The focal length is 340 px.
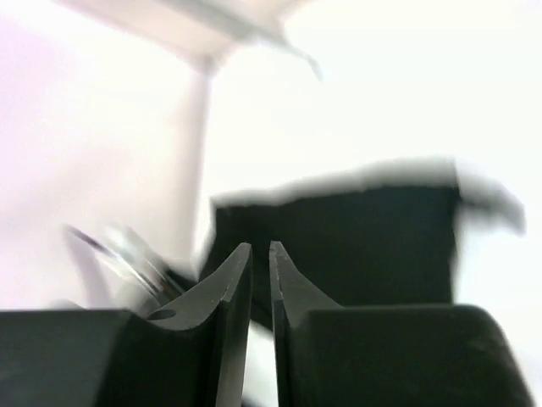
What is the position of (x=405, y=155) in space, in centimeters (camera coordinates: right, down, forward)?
(17.7, -6.7, 44.6)

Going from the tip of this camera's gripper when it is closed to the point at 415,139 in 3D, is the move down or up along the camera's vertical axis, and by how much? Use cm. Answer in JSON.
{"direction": "up", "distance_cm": 10.7}

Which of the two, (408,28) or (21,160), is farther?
(21,160)

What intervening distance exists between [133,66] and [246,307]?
33.51 inches

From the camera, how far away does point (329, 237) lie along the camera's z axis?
0.510m

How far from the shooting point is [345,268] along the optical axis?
1.564ft

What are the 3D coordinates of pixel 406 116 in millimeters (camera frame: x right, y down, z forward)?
(182, -122, 455)

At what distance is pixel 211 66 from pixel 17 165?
0.490 metres

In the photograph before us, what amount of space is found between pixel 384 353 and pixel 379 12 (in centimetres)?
61.0

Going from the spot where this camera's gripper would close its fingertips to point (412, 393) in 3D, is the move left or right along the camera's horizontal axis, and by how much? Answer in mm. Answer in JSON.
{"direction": "right", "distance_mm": 17}

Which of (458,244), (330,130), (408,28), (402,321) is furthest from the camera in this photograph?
(330,130)

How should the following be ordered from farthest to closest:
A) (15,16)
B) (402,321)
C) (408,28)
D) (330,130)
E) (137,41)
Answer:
(137,41) > (15,16) > (330,130) > (408,28) > (402,321)

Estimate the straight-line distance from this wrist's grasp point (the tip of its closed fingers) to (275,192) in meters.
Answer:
0.499

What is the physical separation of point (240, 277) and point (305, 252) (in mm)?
448

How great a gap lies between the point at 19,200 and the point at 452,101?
2.566 ft

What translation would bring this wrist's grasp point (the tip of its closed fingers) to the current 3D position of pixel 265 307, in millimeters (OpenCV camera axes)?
(-4, 113, 288)

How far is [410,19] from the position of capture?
47.6cm

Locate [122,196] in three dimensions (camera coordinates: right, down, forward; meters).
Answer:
(-0.356, -0.023, 0.791)

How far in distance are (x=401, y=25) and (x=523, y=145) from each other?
257 millimetres

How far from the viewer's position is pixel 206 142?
3.065 feet

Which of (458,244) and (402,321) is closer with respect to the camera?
(402,321)

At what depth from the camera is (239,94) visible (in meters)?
0.825

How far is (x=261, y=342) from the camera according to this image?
23.83 inches

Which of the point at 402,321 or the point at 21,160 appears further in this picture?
the point at 21,160

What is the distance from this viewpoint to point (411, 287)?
0.397 metres

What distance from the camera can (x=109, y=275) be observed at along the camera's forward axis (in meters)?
0.770

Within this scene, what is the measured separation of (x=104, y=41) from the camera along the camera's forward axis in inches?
30.31
